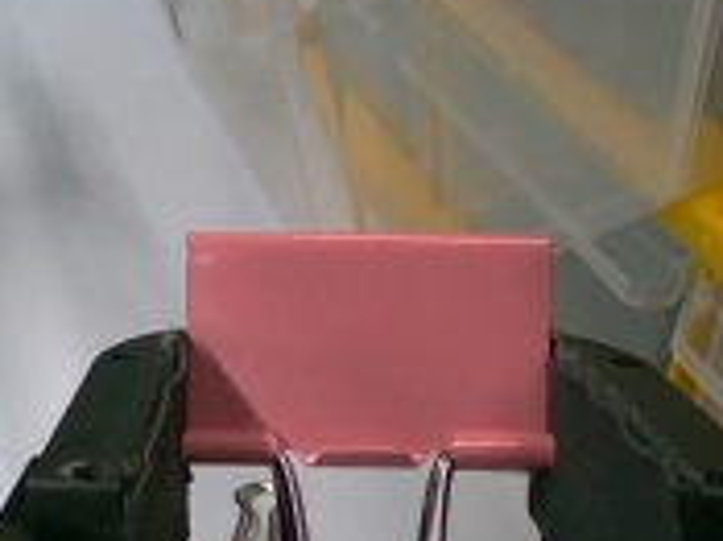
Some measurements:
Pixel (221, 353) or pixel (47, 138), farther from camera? Pixel (47, 138)
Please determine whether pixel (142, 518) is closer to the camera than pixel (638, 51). Yep
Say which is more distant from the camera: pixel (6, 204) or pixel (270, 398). Pixel (6, 204)
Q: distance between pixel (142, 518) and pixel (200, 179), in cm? 33.9cm
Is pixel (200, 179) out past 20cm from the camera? Yep
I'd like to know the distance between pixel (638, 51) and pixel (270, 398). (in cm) 9.6cm
